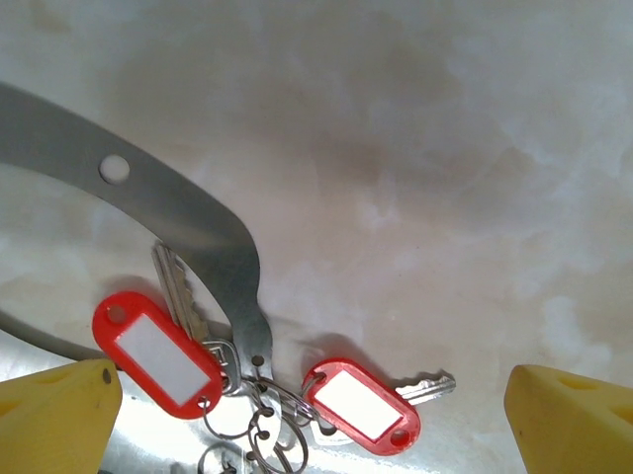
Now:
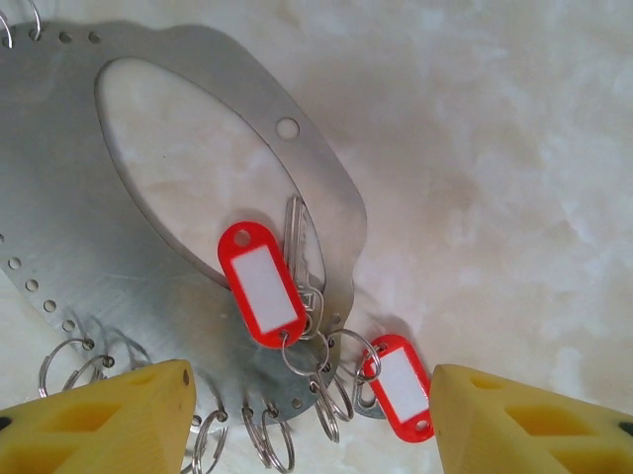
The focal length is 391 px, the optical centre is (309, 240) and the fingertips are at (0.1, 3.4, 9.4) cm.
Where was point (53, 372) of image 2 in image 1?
out of view
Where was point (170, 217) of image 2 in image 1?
[35, 316]
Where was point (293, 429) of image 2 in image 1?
out of view
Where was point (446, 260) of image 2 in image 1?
[369, 250]
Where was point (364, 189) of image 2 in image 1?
[237, 205]
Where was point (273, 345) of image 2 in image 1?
[194, 415]
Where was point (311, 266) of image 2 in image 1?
[208, 313]
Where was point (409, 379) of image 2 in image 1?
[366, 397]
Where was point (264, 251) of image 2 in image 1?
[145, 320]
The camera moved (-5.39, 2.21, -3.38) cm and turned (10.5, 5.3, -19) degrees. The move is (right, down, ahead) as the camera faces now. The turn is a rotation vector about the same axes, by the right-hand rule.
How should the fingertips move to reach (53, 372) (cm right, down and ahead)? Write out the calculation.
Match in image 1: out of view, so can't triangulate
Depth ≈ 14.1 cm
Right of the camera ≈ -9.4 cm
Down from the camera ≈ 4.9 cm
Offset = (right, down, depth) - fingertips = (-9.4, 4.9, 14.1) - (0.1, 3.4, 9.4) = (-9.5, 1.5, 4.7) cm
Would the fingertips close on that exact spot? no
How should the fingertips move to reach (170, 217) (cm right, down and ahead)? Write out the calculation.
Match in image 1: (35, 316)
Lens distortion: small
With the camera's turn undone = (35, 316) rotated by (-10.5, -5.3, 19) degrees = (-57, 289)
Parallax in x = -57 - 170 = -227 px
Pixels from centre = -57 - 309 = -366 px
Depth = (focal length * move right - pixels from centre * move ahead) / parallax = (391 * (-5.39) - (-366) * (-3.38)) / (-227) = (-2107.49 - 1237.08) / (-227) = -3344.57 / (-227) = 14.7 cm
Right of the camera = (x - centre x) * depth / focal length = (170 - 309) * 14.7 / 391 = -5.2 cm
Down from the camera = (y - centre y) * depth / focal length = (217 - 240) * 14.7 / 391 = -0.9 cm
Offset = (right, down, depth) - fingertips = (-5.2, -0.9, 14.7) - (0.1, 3.4, 9.4) = (-5.3, -4.3, 5.3) cm
Would the fingertips close on that exact spot? no
